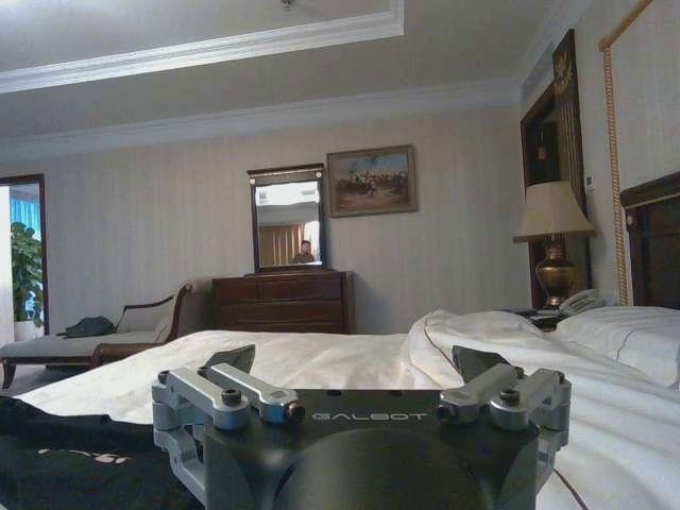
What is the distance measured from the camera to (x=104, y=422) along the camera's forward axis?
82.4 centimetres

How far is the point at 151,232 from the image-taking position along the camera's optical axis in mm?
4165

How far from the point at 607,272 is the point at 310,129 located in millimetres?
2721

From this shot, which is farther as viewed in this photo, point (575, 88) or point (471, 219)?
point (471, 219)

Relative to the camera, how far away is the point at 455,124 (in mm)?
3696

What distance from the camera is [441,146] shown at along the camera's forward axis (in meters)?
3.71

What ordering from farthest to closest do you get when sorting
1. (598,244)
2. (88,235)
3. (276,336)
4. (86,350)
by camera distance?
(88,235), (86,350), (598,244), (276,336)

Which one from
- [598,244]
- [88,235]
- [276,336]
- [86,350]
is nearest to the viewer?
[276,336]

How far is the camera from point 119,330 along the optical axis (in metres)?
4.11

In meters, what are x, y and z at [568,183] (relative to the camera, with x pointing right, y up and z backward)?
(1.329, 0.423, -2.330)

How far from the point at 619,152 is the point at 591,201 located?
0.38 metres

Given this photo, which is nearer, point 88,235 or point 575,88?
point 575,88

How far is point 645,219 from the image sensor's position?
175.4cm

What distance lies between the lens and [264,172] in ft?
12.84

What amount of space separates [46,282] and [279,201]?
8.613 feet

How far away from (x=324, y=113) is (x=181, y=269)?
204.8 cm

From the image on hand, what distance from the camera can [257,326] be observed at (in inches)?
135.68

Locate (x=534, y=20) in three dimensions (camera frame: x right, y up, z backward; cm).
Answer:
(135.5, 159.5, -276.8)

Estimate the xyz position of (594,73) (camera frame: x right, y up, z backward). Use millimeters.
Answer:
(1401, 989, -2210)

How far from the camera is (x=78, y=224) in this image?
4.30 meters

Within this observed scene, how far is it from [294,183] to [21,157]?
3041mm

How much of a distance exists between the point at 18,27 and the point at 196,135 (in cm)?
158.9

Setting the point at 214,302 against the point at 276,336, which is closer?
the point at 276,336
